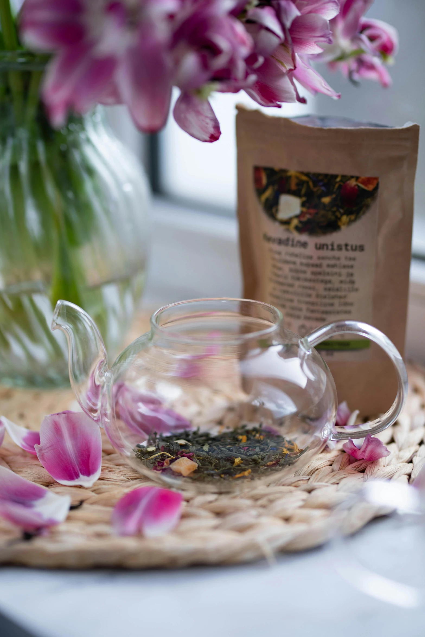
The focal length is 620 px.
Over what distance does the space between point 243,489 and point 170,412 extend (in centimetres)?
9

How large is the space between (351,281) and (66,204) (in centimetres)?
24

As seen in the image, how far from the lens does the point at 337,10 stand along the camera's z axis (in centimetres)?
36

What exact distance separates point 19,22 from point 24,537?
1.19 ft

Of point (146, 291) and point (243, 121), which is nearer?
point (243, 121)

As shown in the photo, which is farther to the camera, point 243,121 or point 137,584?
point 243,121

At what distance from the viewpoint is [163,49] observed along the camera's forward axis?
0.27 metres

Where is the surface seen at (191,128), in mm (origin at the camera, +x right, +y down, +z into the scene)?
(-12, -107, 349)

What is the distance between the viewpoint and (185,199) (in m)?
0.90

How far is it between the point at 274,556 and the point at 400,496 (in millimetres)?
84

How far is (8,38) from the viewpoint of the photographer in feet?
1.53

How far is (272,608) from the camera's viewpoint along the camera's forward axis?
1.02ft

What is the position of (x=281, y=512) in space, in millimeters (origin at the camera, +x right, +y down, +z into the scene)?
(41, 115, 369)

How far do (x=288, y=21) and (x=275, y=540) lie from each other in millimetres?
280

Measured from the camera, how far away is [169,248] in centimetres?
82

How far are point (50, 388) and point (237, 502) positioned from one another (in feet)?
0.83

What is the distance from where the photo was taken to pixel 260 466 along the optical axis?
401 millimetres

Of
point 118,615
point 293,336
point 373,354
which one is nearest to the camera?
point 118,615

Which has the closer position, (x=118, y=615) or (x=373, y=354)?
(x=118, y=615)

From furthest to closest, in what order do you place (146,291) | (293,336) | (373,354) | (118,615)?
(146,291)
(373,354)
(293,336)
(118,615)

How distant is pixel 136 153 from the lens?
0.91 meters

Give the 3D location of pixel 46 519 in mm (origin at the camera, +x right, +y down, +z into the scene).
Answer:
(-96, 116, 359)

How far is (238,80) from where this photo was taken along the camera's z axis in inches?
11.9
